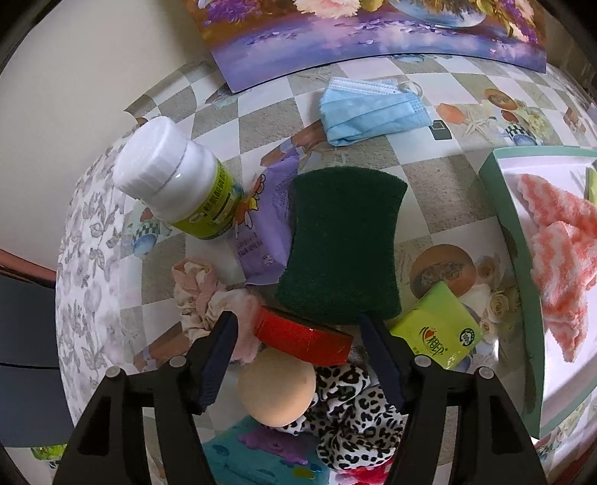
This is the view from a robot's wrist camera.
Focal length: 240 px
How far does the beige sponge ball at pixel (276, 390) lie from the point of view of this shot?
10.8 cm

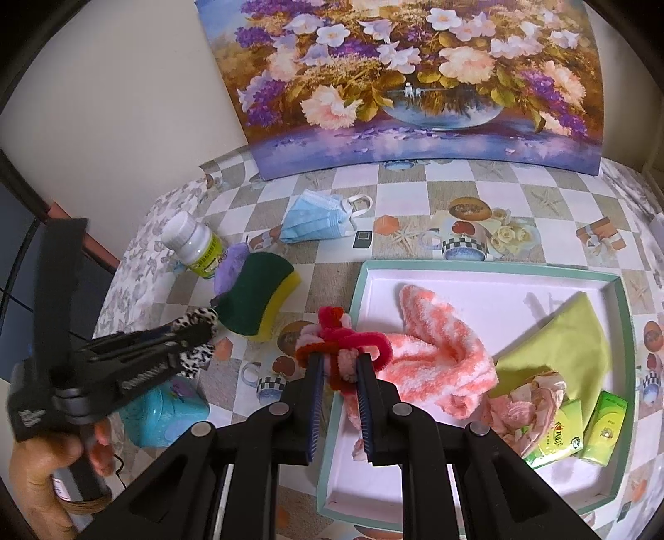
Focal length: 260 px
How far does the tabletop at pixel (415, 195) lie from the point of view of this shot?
29.2 cm

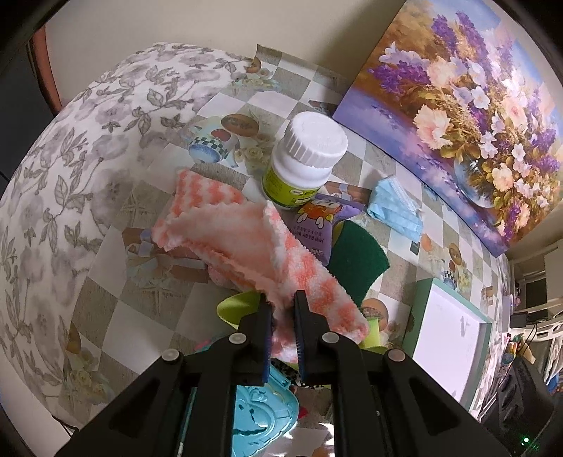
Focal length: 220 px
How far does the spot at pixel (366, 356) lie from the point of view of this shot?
7.0 cm

